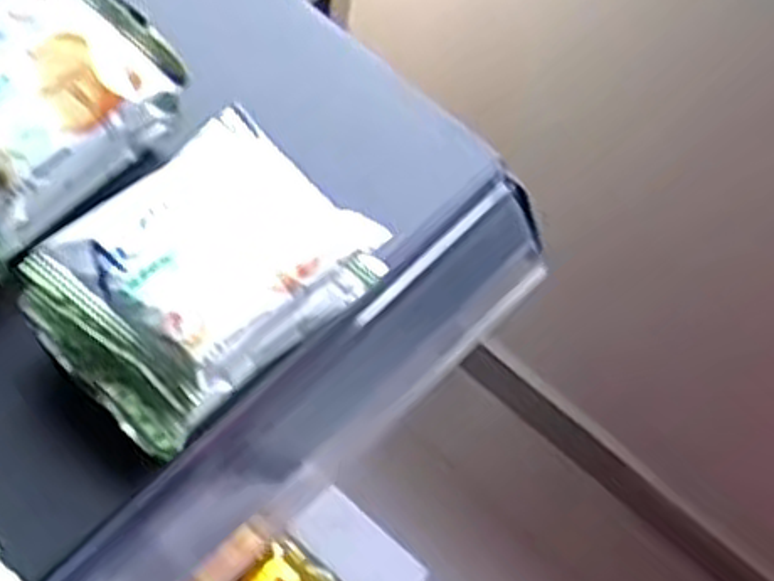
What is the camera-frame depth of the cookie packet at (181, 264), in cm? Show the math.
Opposite edges: (71, 380), (308, 178)
Actual size across the line of sight ≈ 9.7 cm
Size in the image = √((308 − 71)² + (380 − 178)²) = 311 px
Focal length ≈ 1080 px
Depth = focal length × actual size / size in the image = 1080 × 9.7 / 311 = 33.7 cm
